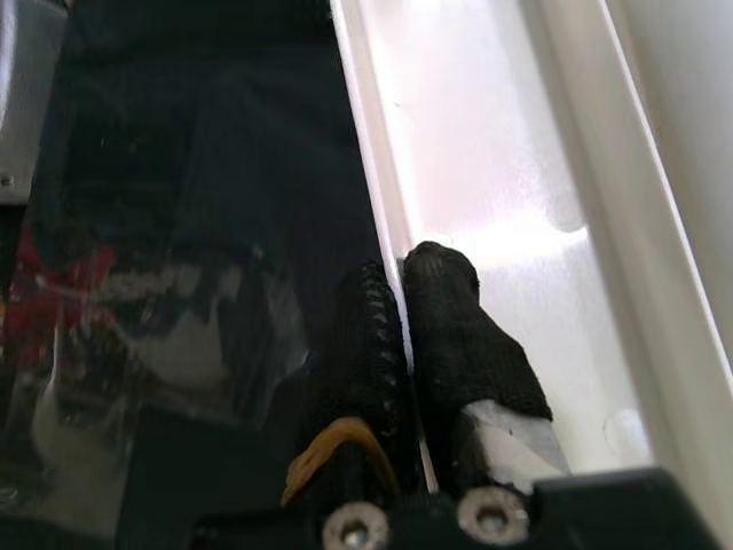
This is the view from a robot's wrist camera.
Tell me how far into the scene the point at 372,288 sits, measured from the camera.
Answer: 8.3 cm
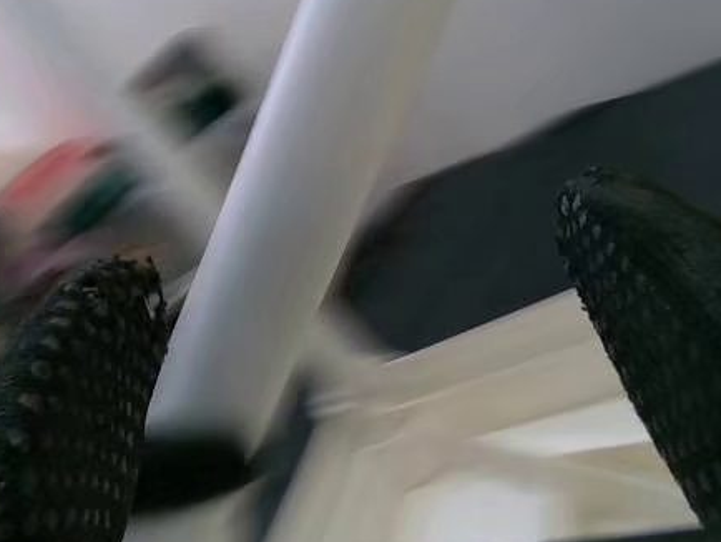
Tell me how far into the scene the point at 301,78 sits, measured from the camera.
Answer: 16.3 cm
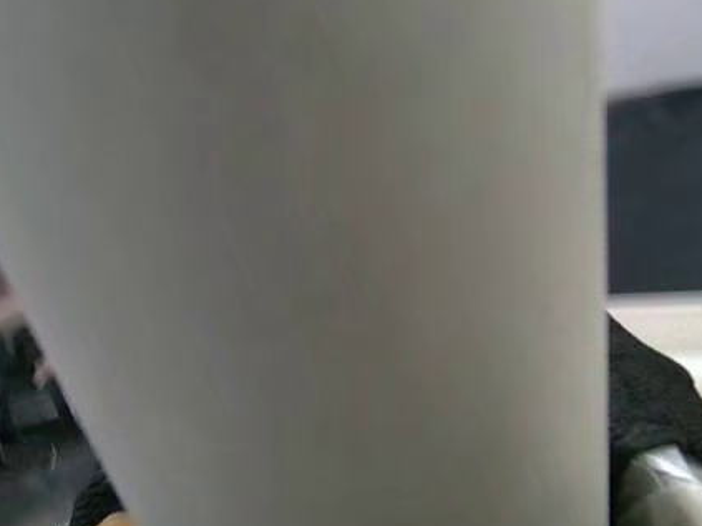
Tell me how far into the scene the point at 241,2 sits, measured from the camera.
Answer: 4.1 cm
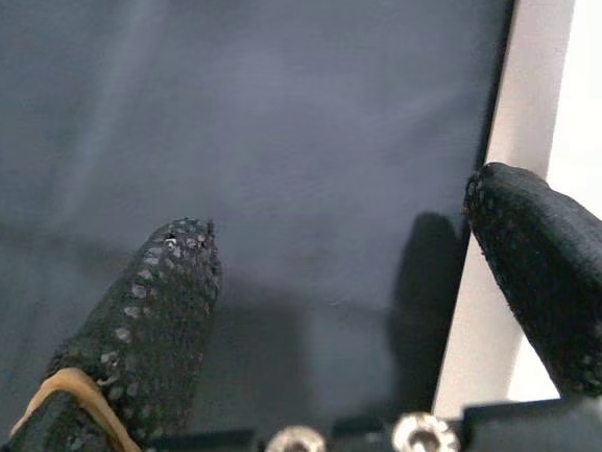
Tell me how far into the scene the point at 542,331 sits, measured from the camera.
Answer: 7.2 cm
